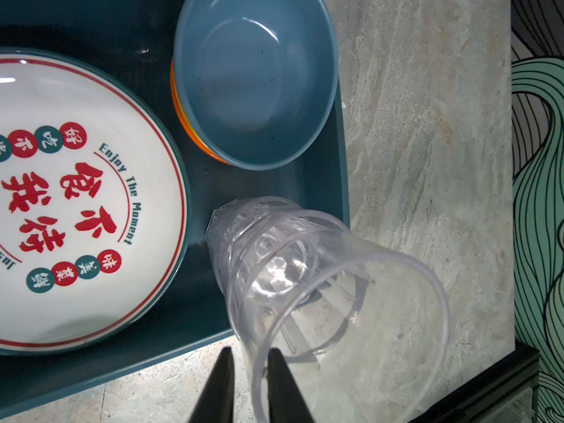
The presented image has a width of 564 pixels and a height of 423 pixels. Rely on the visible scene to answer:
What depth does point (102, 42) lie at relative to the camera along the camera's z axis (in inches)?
7.53

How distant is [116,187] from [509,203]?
0.581m

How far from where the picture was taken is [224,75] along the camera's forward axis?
0.186m

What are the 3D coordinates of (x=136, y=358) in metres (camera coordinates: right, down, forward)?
(-0.107, 0.100, 0.176)

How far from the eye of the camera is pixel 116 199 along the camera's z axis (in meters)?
0.193

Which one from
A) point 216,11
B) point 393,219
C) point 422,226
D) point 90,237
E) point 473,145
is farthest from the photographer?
point 473,145

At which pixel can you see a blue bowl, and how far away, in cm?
(254, 75), 20.1 cm

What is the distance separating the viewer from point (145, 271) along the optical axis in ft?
0.658

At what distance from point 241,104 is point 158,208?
0.104 m

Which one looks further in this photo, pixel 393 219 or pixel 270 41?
pixel 393 219

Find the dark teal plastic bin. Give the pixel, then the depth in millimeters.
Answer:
(86, 365), 170 millimeters

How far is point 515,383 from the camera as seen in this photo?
0.544m

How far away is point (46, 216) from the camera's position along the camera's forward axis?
0.174m

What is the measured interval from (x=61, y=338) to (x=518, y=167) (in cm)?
71.3

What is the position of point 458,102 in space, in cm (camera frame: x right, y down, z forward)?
(24.6, -14.4, 40.0)

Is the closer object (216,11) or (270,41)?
(216,11)

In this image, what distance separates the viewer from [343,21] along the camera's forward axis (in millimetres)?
305

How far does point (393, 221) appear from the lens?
0.370 m

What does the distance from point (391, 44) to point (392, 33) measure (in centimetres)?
1.3
